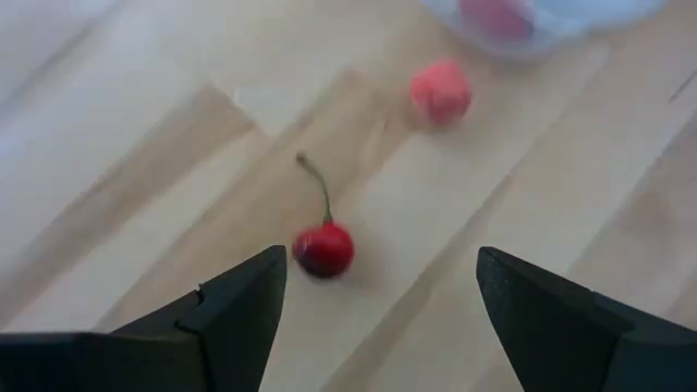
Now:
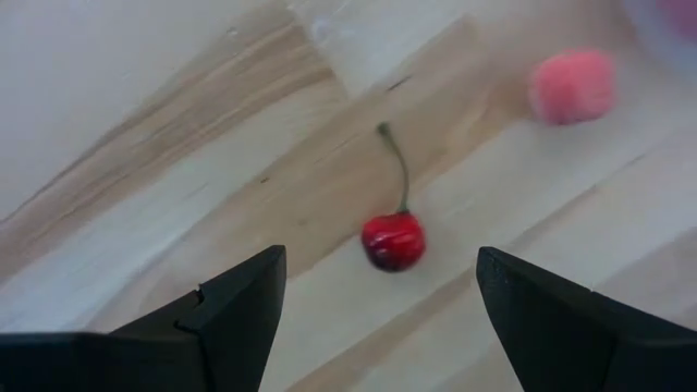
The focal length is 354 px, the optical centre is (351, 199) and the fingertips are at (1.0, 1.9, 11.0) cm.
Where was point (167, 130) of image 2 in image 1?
[125, 189]
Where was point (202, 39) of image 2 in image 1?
[151, 118]
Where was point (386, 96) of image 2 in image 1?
[299, 133]
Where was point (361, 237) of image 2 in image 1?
[292, 250]
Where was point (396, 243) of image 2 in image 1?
[326, 249]
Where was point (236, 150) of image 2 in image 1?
[182, 197]
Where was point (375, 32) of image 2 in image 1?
[281, 89]
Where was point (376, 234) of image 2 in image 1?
[306, 244]
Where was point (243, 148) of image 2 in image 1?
[187, 194]
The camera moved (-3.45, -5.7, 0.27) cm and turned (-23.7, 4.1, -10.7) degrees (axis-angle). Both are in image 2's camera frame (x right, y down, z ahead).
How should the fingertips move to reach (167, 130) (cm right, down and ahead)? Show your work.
Match in image 1: (125, 189)
Lens distortion: small
Corrected for the turn = (125, 189) rotated by (23.7, -4.1, 10.7) degrees = (74, -29)
Shift in y = -29 - 130 = -159 px
Pixels from centre = -29 - 199 = -228 px
Depth = (focal length × move down - pixels from centre × move ahead) / shift = (354 × (-5.7) - (-228) × 0.27) / (-159) = (-2017.8 - (-61.56)) / (-159) = -1956.24 / (-159) = 12.3 cm
Right of the camera = (x - centre x) × depth / focal length = (167 - 351) × 12.3 / 354 = -6.4 cm
Down from the camera = (y - centre y) × depth / focal length = (130 - 199) × 12.3 / 354 = -2.4 cm
Offset = (right, down, depth) - fingertips = (-6.4, -2.4, 12.3) - (1.0, 1.9, 11.0) = (-7.4, -4.3, 1.3) cm
Would closing now pinch that exact spot? no
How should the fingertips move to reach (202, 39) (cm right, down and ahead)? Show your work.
Match in image 1: (151, 118)
Lens distortion: small
Corrected for the turn = (151, 118) rotated by (23.7, -4.1, 10.7) degrees = (100, -128)
Shift in y = -128 - 39 = -167 px
Pixels from centre = -128 - 199 = -327 px
Depth = (focal length × move down - pixels from centre × move ahead) / shift = (354 × (-5.7) - (-327) × 0.27) / (-167) = (-2017.8 - (-88.29)) / (-167) = -1929.51 / (-167) = 11.6 cm
Right of the camera = (x - centre x) × depth / focal length = (202 - 351) × 11.6 / 354 = -4.9 cm
Down from the camera = (y - centre y) × depth / focal length = (39 - 199) × 11.6 / 354 = -5.2 cm
Offset = (right, down, depth) - fingertips = (-4.9, -5.2, 11.6) - (1.0, 1.9, 11.0) = (-5.9, -7.1, 0.6) cm
Would closing now pinch that exact spot? no
